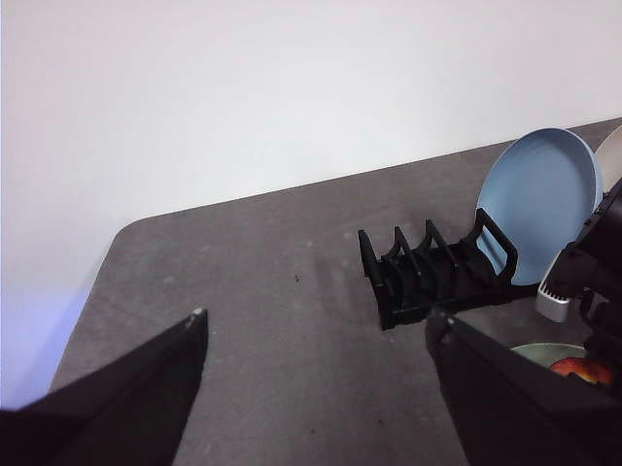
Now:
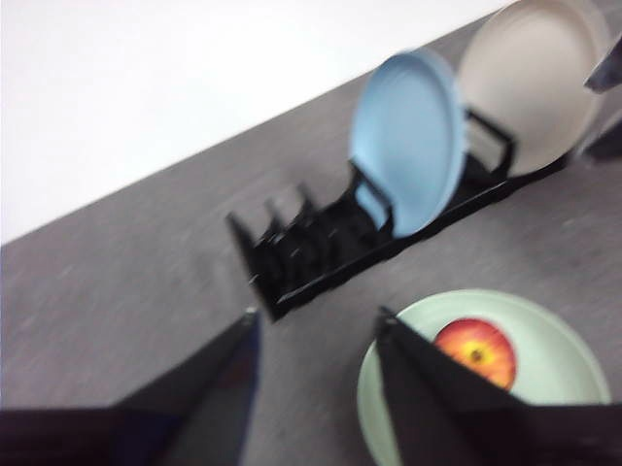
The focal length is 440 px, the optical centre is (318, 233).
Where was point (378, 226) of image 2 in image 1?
[496, 271]
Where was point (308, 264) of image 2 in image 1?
[423, 289]
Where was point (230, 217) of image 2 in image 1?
[364, 233]
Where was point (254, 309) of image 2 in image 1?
[365, 315]
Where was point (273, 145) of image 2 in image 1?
[398, 187]
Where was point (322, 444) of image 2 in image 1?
[417, 440]
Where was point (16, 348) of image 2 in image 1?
[155, 297]
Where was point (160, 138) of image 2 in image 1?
[303, 160]
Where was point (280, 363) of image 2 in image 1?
[385, 365]
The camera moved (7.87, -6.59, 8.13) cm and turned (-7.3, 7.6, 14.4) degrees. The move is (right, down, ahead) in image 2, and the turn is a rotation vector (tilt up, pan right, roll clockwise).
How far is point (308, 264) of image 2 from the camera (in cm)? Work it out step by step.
Same point in image 1: (423, 289)
Lens distortion: small
Without the rotation = (423, 289) rotated by (7.3, -7.6, -14.4) degrees = (366, 213)
Shift in x = 366 - 308 = 58 px
Pixels from centre = 366 - 318 = 48 px
Depth = (focal length · move right - pixels from centre · move ahead) / shift = (440 · 7.87 - 48 · 8.13) / 58 = (3462.8 - 390.24) / 58 = 3072.56 / 58 = 53.0 cm
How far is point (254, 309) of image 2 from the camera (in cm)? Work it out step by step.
Same point in image 1: (365, 315)
Lens distortion: small
Without the rotation = (365, 315) rotated by (7.3, -7.6, -14.4) degrees = (318, 251)
Shift in x = 318 - 254 = 64 px
Pixels from centre = 318 - 318 = 0 px
Depth = (focal length · move right - pixels from centre · move ahead) / shift = (440 · 7.87 - 0 · 8.13) / 64 = (3462.8 - 0) / 64 = 3462.8 / 64 = 54.1 cm
